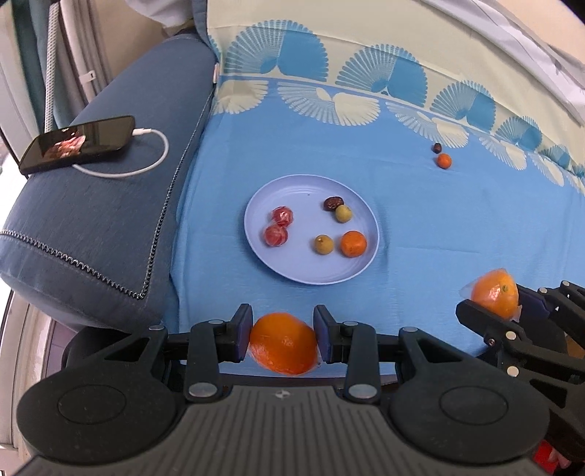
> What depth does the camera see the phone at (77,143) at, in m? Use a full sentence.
The camera is separated from the phone at (77,143) by 0.24 m.
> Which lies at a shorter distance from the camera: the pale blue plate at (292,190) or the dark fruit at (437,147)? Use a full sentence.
Between the pale blue plate at (292,190) and the dark fruit at (437,147), the one closer to the camera is the pale blue plate.
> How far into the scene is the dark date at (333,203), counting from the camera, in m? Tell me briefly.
The depth of the dark date at (333,203) is 0.41 m.
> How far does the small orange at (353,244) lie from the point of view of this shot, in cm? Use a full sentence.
The distance from the camera to the small orange at (353,244) is 37 cm.
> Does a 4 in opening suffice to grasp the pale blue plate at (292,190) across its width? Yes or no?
No.
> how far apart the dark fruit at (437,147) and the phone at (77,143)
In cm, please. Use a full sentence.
The actual distance between the dark fruit at (437,147) and the phone at (77,143) is close to 70 cm.
